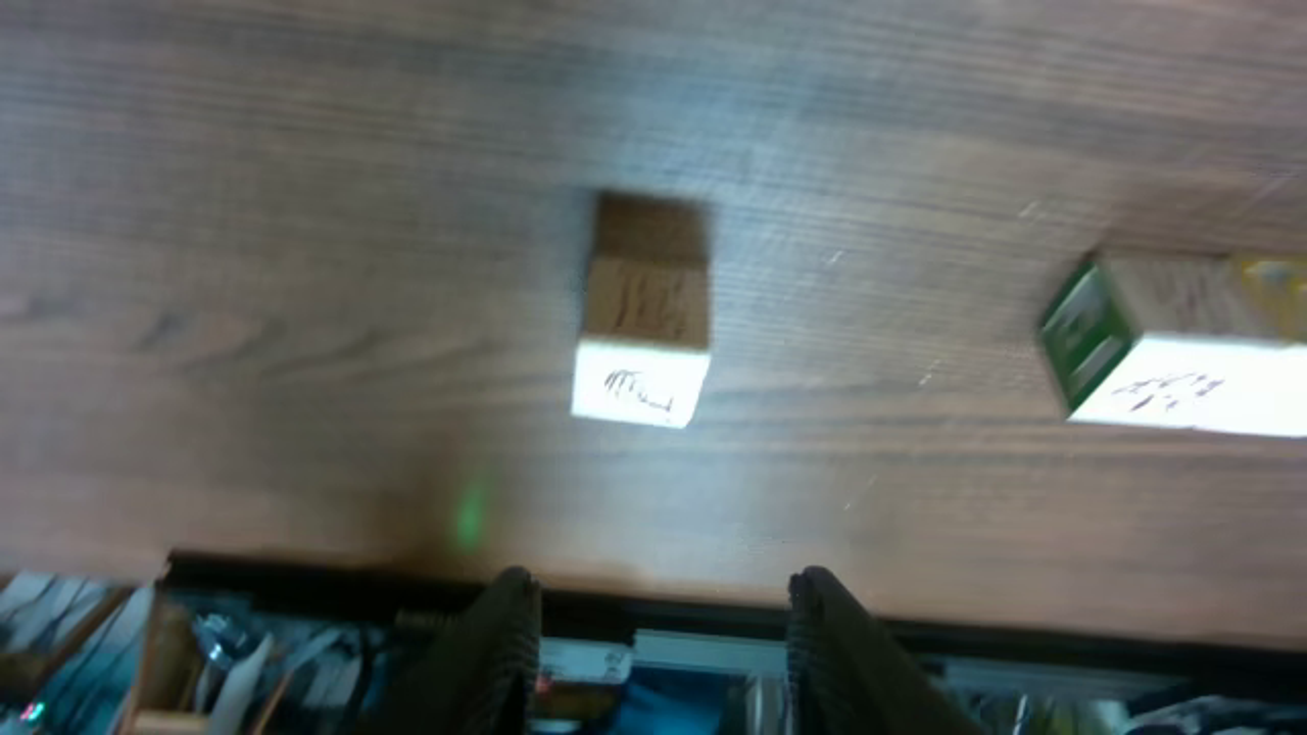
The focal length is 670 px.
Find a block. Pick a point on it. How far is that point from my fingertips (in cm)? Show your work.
Where the fingertips would meet: at (649, 604), depth ≈ 9.5 cm
Block: at (642, 350), depth ≈ 15.0 cm
Forward = object depth - fingertip depth = 15.0 - 9.5 = 5.5 cm
Right of the fingertips ≈ -0.2 cm
Down from the fingertips ≈ -3.8 cm
Straight-line distance = sqrt(forward^2 + right^2 + down^2) = sqrt(5.5^2 + (-0.2)^2 + (-3.8)^2) = 6.7 cm
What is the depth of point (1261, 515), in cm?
25.1
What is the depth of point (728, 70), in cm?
12.7
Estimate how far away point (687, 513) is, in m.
0.277
